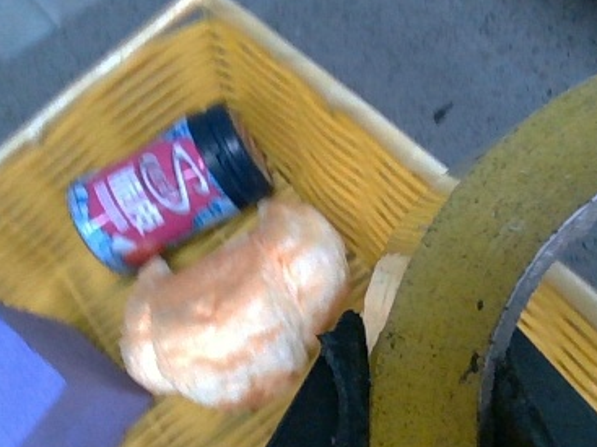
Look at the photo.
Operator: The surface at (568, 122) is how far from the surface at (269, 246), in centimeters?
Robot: 17.1 cm.
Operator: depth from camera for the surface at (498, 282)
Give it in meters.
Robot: 0.084 m.
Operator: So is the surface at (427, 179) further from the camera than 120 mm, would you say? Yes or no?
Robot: Yes.
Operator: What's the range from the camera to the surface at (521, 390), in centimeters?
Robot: 7.9 cm.
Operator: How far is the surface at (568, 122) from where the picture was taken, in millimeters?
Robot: 85 mm.
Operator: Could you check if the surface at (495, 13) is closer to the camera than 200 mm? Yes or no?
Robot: No.
